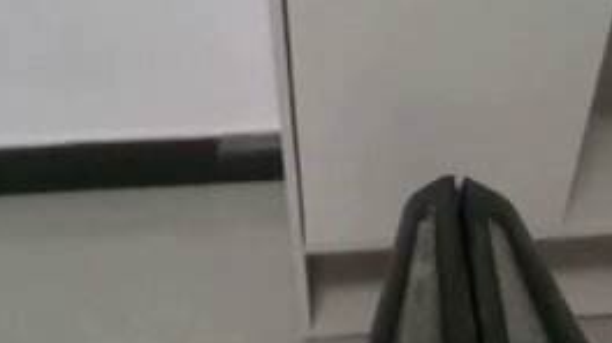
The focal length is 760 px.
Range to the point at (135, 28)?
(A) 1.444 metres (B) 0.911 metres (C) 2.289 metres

B

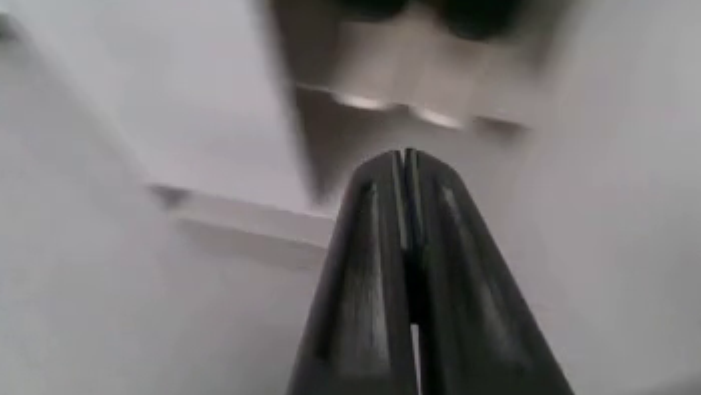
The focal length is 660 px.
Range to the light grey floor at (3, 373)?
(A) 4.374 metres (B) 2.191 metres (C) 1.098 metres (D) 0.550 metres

C

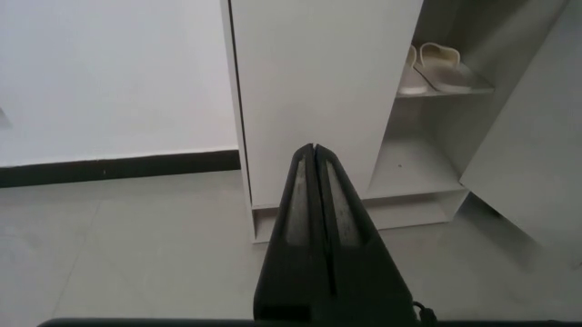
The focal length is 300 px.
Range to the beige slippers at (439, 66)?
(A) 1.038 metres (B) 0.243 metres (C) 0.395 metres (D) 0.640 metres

D

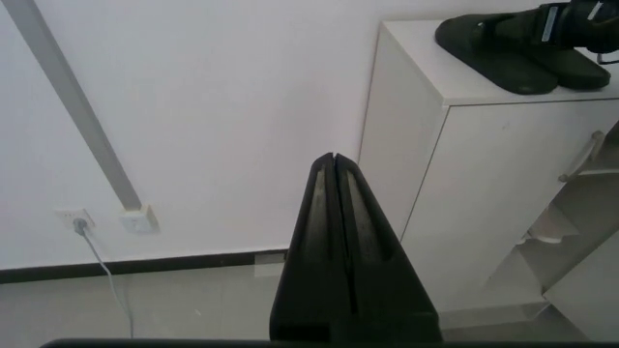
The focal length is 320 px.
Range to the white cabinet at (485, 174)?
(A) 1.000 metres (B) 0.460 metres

B

